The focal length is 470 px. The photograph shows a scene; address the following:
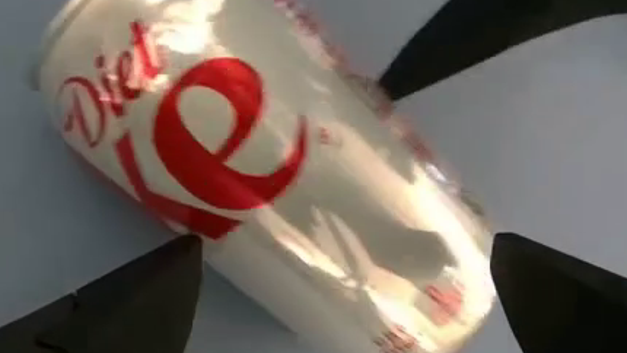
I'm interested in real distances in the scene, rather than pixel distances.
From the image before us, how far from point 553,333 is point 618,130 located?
1.134 ft

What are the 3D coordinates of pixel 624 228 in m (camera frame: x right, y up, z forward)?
(0.224, -0.037, 0.344)

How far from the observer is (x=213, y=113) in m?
0.102

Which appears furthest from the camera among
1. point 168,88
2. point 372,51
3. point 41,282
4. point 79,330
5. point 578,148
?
point 578,148

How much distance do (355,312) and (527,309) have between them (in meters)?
0.041

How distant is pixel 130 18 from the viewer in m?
0.099

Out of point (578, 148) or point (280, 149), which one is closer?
point (280, 149)

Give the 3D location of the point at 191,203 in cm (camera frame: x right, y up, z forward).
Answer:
(-2.9, -0.6, 11.0)

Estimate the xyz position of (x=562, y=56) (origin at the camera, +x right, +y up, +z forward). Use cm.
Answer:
(18.1, 8.8, 34.6)

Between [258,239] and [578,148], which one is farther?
[578,148]

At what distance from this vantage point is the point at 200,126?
0.337ft

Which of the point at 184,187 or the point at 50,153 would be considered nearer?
the point at 184,187

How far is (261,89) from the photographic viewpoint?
4.09 inches

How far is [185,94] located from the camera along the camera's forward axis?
101mm

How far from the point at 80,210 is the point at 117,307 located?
0.092 metres

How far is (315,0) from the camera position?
0.234 m

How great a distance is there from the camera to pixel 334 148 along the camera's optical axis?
109mm

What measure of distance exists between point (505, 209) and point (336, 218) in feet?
0.684

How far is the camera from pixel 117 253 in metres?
0.154

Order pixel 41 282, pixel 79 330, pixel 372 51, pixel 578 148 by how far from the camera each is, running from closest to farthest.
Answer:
pixel 79 330, pixel 41 282, pixel 372 51, pixel 578 148

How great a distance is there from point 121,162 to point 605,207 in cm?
34.2

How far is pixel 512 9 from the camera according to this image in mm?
131
